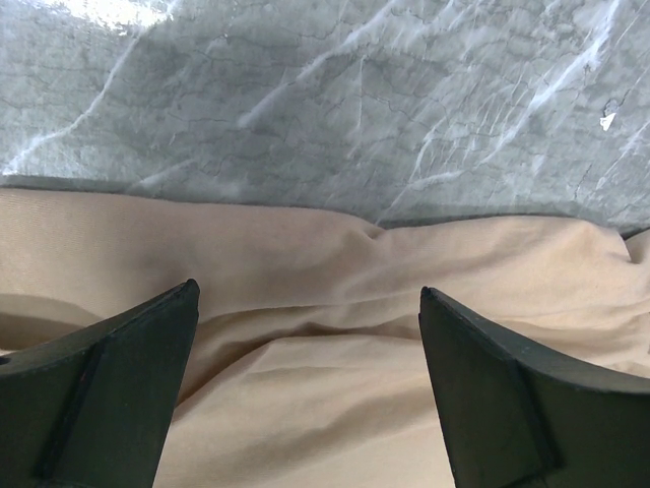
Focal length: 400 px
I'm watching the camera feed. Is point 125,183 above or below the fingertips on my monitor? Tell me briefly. In the frame, point 125,183 is above the fingertips.
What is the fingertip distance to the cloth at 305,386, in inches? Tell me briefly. The cloth at 305,386 sits 3.7 in from the gripper's fingertips.
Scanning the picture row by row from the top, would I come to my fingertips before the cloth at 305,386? Yes.
